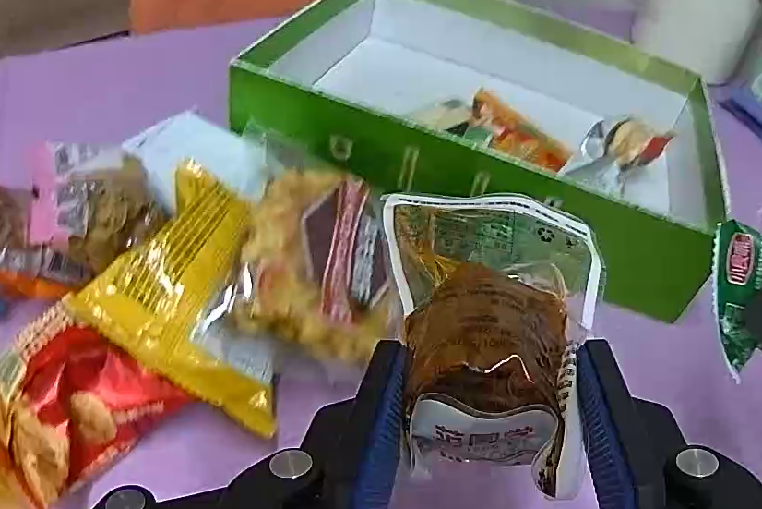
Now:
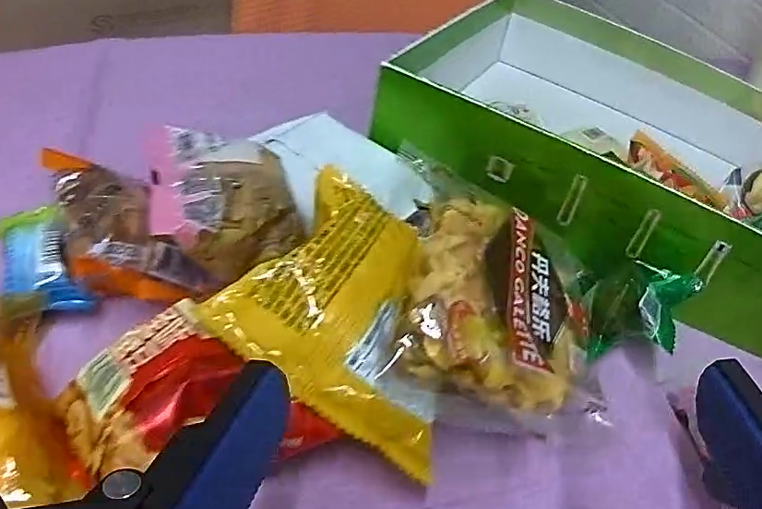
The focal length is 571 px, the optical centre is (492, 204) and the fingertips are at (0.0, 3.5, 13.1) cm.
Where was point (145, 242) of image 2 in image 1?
[35, 249]
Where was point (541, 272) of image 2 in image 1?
[369, 235]
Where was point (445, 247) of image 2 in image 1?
[267, 217]
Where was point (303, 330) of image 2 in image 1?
[156, 309]
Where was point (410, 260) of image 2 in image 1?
[245, 237]
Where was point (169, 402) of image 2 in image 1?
[53, 382]
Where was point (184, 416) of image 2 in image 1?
[66, 393]
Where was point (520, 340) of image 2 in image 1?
[331, 299]
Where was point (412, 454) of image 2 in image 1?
[254, 410]
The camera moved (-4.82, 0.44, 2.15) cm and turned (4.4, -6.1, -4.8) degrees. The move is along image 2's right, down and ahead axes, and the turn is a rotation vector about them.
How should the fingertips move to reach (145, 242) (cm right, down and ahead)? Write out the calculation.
Match in image 1: (35, 249)
Lens distortion: too large to triangulate
Estimated depth ≈ 18.5 cm
Right of the camera ≈ -13.0 cm
Down from the camera ≈ 1.4 cm
Offset = (right, down, depth) − fingertips = (-13.0, 1.4, 18.5) − (0.0, 3.5, 13.1) = (-13.0, -2.1, 5.4) cm
Between the fingers? no
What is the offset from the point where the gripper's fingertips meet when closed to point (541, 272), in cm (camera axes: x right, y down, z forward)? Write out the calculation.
Match in image 1: (369, 235)
Lens distortion: small
Corrected for the turn = (369, 235) rotated by (-4.4, 6.1, 4.8) degrees = (427, 271)
Disparity in x = 427 − 541 = -114 px
Pixels from centre = 427 − 492 = -65 px
Depth = (focal length × move right − pixels from centre × move ahead) / disparity = (571 × (-4.82) − (-65) × 2.15) / (-114) = (-2752.22 − (-139.75)) / (-114) = -2612.47 / (-114) = 22.9 cm
Right of the camera = (x − centre x) × depth / focal length = (541 − 492) × 22.9 / 571 = 2.0 cm
Down from the camera = (y − centre y) × depth / focal length = (272 − 204) × 22.9 / 571 = 2.7 cm
Offset = (right, down, depth) − fingertips = (2.0, 2.7, 22.9) − (0.0, 3.5, 13.1) = (2.0, -0.8, 9.8) cm
Between the fingers? no
